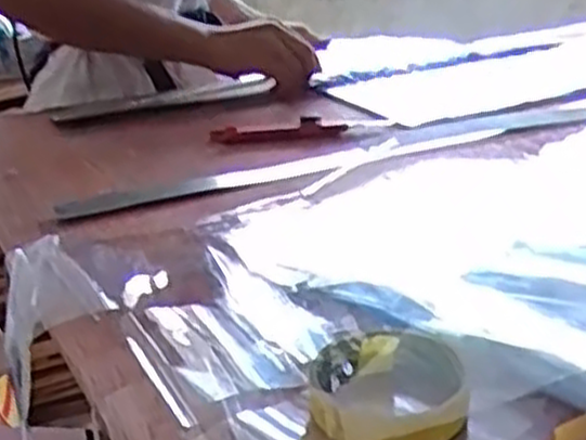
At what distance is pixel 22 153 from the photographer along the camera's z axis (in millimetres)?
786

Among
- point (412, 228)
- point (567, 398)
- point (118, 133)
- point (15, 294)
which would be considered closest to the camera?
point (567, 398)

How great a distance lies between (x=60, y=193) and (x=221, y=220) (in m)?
0.177

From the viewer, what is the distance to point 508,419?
432 mm

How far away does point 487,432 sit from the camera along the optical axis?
0.434 m

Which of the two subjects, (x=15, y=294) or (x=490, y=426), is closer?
(x=490, y=426)

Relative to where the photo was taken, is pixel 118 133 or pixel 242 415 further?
pixel 118 133

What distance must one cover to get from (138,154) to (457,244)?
1.004ft

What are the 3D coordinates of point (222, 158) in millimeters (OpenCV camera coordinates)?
(-67, -58, 823)

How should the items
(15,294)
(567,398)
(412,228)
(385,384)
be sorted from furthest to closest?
(412,228)
(15,294)
(385,384)
(567,398)

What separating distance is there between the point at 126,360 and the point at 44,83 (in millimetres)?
624

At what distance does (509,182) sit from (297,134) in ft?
0.720

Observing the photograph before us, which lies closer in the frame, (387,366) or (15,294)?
(387,366)

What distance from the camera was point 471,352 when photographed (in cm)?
46.6

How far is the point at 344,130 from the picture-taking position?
2.776ft

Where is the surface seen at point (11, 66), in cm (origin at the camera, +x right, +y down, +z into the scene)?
(-43.7, -23.8, 136.3)

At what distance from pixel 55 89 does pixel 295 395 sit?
0.683 m

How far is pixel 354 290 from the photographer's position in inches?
21.07

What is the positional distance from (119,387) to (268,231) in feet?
0.780

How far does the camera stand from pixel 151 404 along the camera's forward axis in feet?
1.473

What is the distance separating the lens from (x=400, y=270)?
72.5 centimetres

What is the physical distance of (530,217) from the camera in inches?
28.44

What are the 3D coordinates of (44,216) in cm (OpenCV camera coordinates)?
(-19.4, -0.3, 68.3)
